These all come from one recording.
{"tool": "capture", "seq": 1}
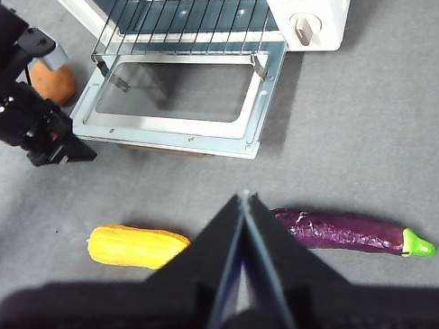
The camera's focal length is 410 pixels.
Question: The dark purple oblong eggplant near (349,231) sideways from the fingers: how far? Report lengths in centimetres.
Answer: right 9.6 cm

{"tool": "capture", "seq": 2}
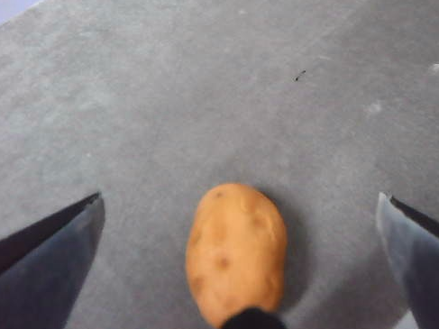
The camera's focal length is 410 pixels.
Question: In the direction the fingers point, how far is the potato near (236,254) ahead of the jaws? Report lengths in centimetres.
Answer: 7.7 cm

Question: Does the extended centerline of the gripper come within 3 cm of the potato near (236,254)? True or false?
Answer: false

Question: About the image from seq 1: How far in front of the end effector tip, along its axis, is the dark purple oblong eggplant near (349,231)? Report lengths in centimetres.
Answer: 20.6 cm

